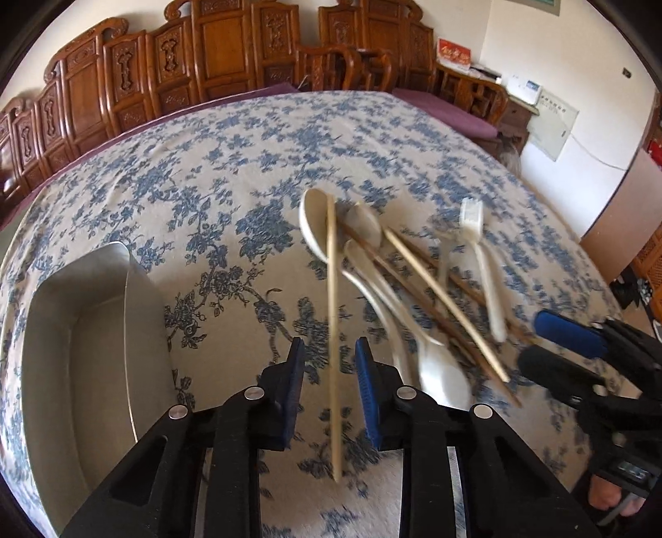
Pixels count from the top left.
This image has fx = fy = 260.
Prompt: How far does point column 327, row 382 lie from the point of view of this shot?
Response: about 14.3 cm

Prompt: Which of the two, point column 245, row 140 or point column 366, row 97, is further from the camera?
Response: point column 366, row 97

Prompt: Please report the distance between the lens and point column 163, row 189.
Response: about 23.8 cm

Prompt: From point column 348, row 423, how far is point column 163, row 189?
Response: about 30.0 cm

Prompt: Could you tell me how far apart point column 327, row 382 and point column 447, row 402 really are?
Response: about 7.2 cm

Prompt: Judge whether point column 348, row 423 lies more than 30 cm away from the camera. Reply YES or NO.
Response: NO

Prompt: How far into the scene is point column 394, row 455, counting from the camera?
Response: about 11.8 cm

